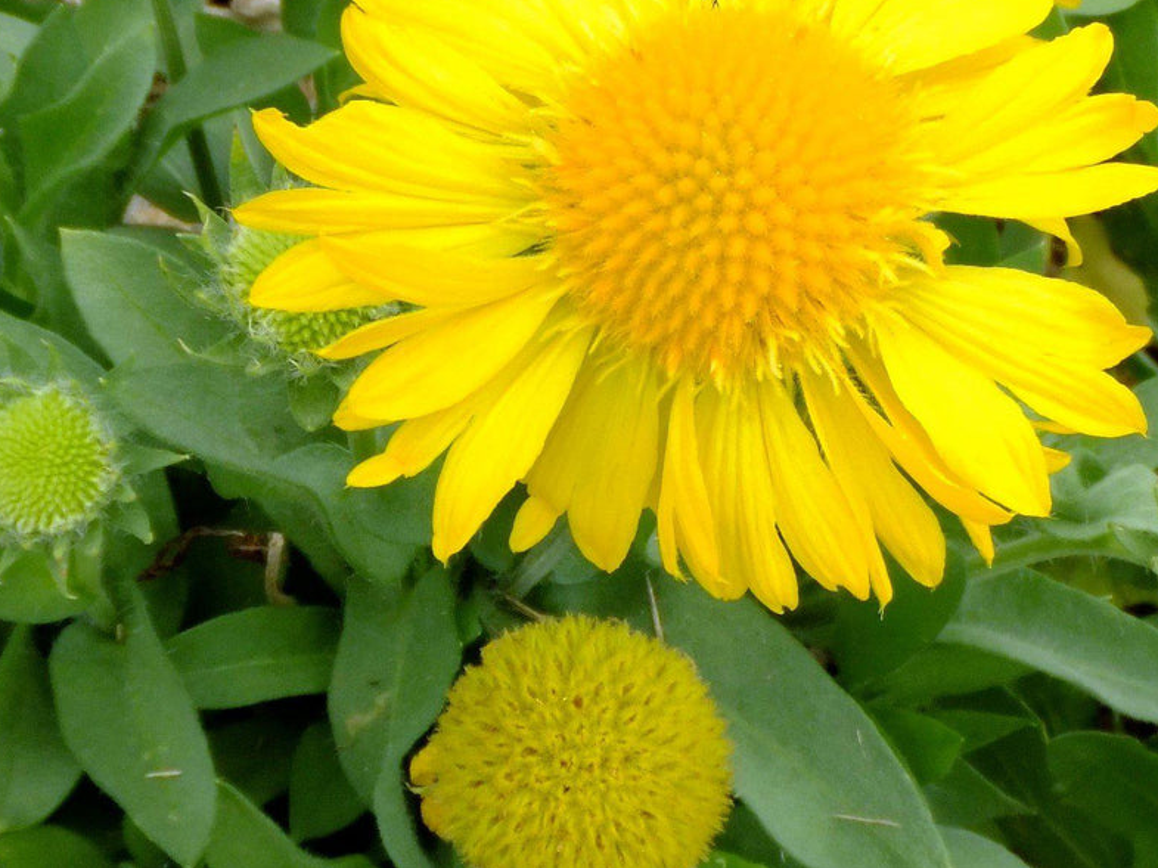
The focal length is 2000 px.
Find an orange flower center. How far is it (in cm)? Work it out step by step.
Position in the image: (732, 191)
Edge pixels: (548, 213), (919, 169)
Span in the image = sqrt((919 - 548)^2 + (213 - 169)^2) = 374 px
Real span ≈ 3.3 cm
Distance from the camera = focal length * real span / span in the image = 2000 * 3.3 / 374 = 17.6 cm
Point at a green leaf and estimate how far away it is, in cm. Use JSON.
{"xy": [1114, 660], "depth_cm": 22.8}
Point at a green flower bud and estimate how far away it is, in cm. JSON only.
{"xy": [39, 467], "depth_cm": 18.7}
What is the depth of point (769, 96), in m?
0.177
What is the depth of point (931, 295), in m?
0.187
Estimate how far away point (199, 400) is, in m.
0.197
